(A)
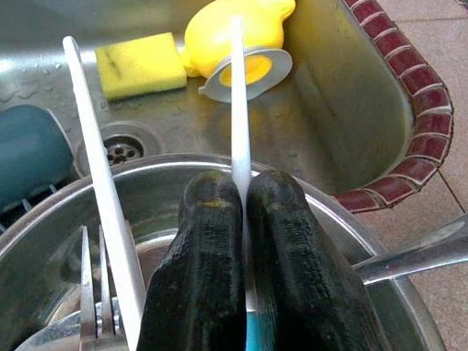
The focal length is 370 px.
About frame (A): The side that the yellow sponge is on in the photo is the left.
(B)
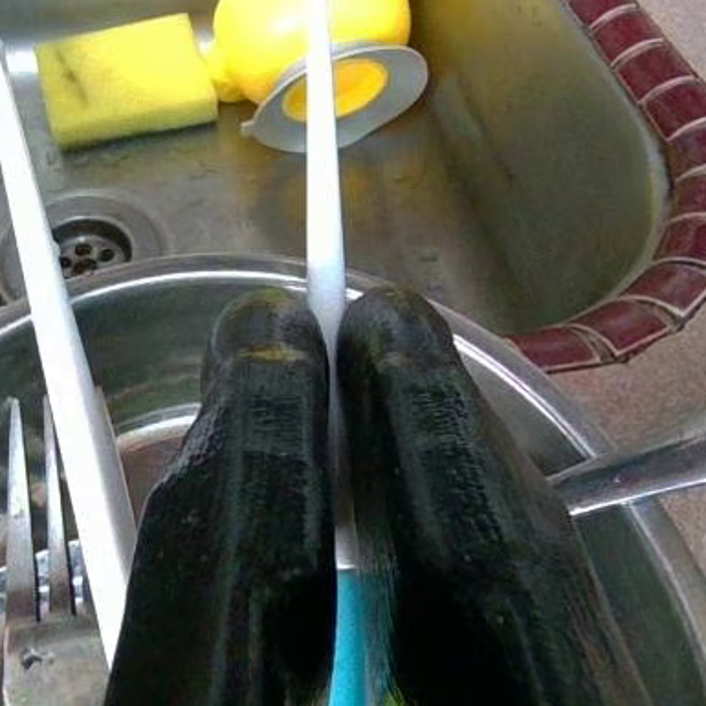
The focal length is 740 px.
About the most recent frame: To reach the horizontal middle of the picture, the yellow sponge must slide right.
